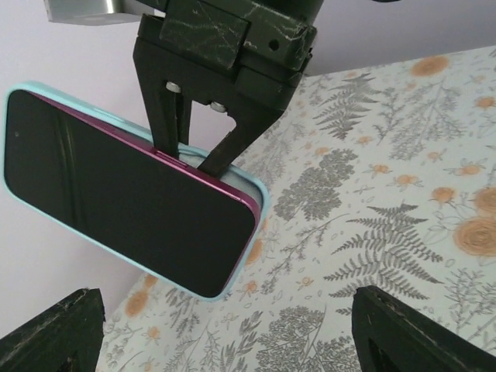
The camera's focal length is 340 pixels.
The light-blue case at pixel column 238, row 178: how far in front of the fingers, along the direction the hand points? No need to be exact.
Approximately 3 in
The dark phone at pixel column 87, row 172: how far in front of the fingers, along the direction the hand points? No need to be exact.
Approximately 4 in
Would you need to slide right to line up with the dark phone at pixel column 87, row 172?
Nope
